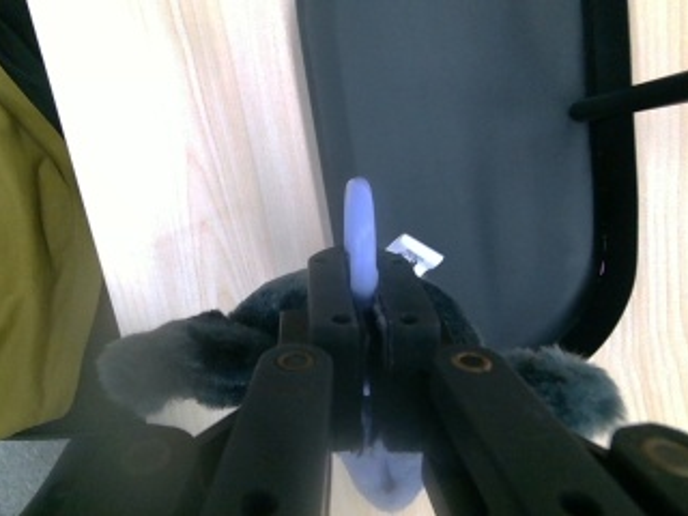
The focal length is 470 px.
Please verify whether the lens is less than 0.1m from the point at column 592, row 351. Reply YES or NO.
NO.
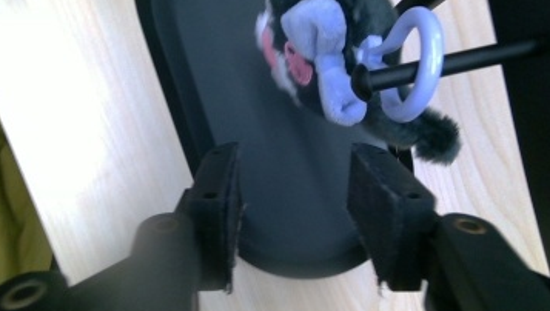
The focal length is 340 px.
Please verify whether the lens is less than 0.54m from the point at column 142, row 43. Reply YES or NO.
YES.
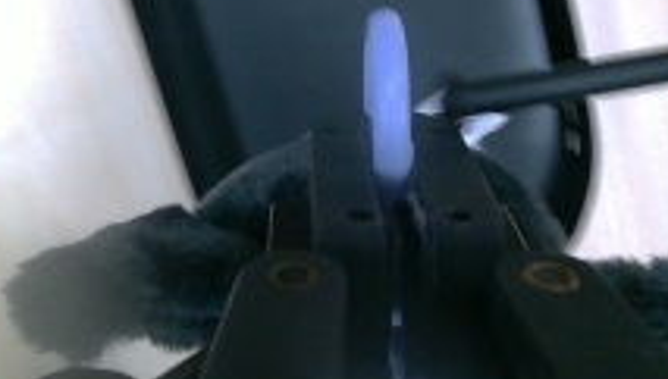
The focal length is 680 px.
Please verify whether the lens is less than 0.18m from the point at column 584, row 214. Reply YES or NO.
NO.
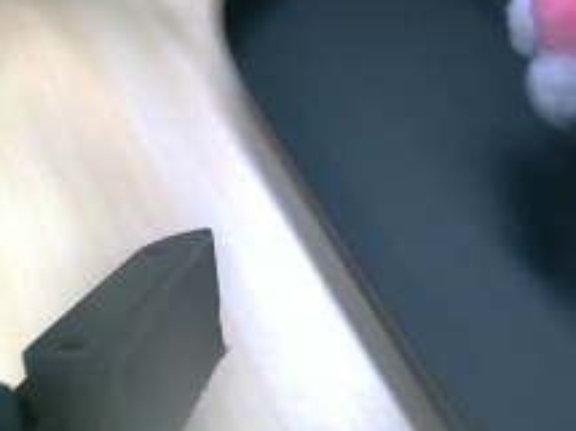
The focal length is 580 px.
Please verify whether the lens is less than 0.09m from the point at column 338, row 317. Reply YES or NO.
NO.
